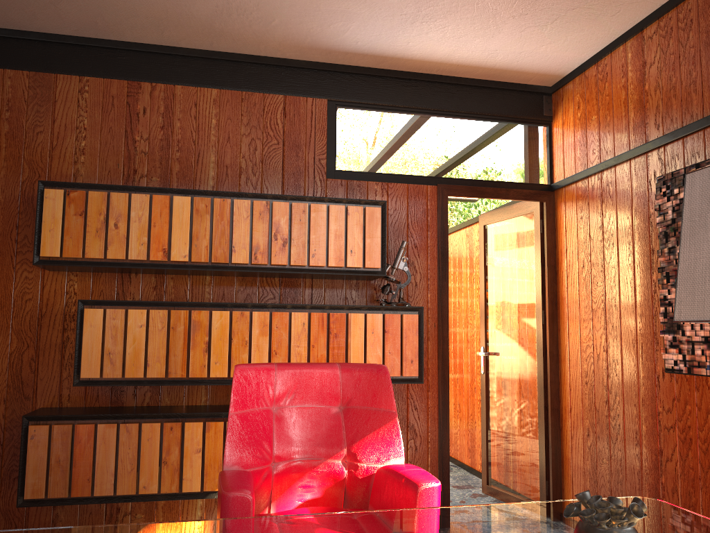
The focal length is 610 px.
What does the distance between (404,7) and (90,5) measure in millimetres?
1473

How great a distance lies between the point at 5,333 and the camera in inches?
118

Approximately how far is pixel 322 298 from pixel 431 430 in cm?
95

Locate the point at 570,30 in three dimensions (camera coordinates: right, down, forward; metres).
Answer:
(1.08, -1.18, 3.07)

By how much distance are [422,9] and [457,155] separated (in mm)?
971

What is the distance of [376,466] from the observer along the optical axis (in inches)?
81.7

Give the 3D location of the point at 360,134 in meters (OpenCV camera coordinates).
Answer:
(0.03, -0.75, 3.51)

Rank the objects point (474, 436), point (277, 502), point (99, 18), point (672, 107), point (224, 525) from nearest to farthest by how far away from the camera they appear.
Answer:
point (224, 525)
point (277, 502)
point (672, 107)
point (99, 18)
point (474, 436)

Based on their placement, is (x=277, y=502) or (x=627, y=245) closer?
(x=277, y=502)

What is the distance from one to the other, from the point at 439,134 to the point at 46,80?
2.14 metres

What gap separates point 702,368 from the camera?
2464 millimetres

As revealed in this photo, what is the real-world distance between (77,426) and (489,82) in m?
2.88

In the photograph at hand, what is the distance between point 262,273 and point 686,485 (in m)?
2.11

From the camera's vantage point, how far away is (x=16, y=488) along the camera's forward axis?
2931 mm

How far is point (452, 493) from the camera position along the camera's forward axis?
4.15 meters

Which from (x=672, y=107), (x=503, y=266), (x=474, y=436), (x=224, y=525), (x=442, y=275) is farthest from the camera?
(x=474, y=436)

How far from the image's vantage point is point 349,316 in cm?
304

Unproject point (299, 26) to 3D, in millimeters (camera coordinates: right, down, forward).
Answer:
(-274, -1194, 3055)

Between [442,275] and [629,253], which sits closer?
[629,253]

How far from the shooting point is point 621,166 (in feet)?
10.2

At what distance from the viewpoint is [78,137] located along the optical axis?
124 inches

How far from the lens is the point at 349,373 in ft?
7.35
